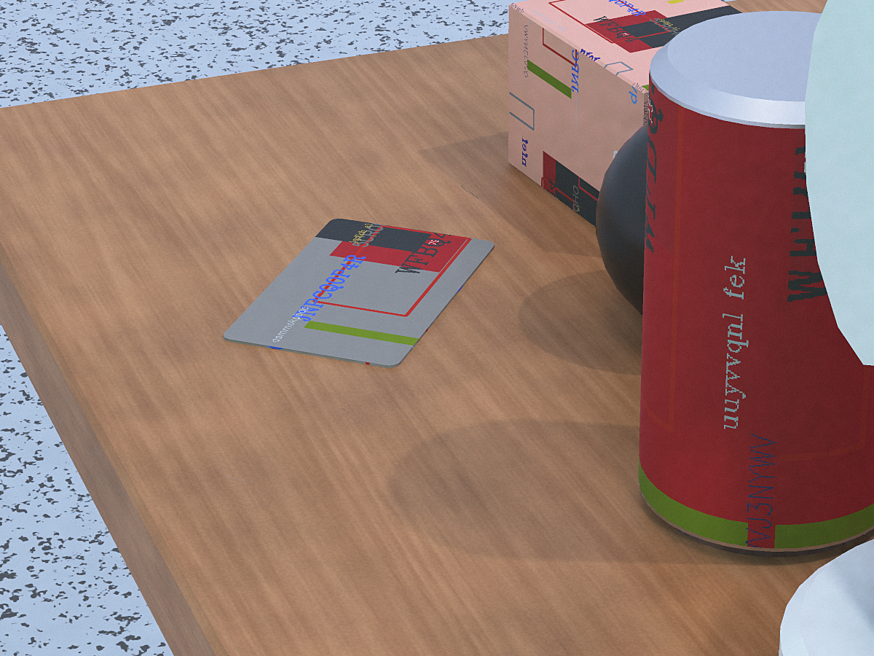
Guess how far the card seen at column 360, row 293 is from the lens. Round it. -> 83 cm.
Let me know the depth of pixel column 787, row 470. Round it. -> 69 cm.
Depth comparison between pixel column 385, row 342 and pixel column 187, row 608: which is farther? -> Pixel column 385, row 342.
From the camera, how far is the can seen at column 744, row 305? Round it. -> 67 cm.
